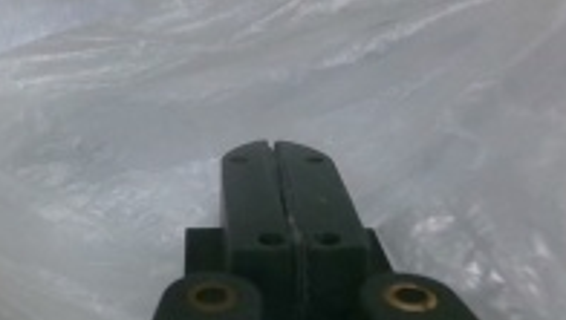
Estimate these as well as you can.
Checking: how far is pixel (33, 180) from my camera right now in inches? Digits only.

5.2

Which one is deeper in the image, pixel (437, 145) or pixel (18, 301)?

pixel (437, 145)

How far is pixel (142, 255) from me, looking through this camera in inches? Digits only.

5.0

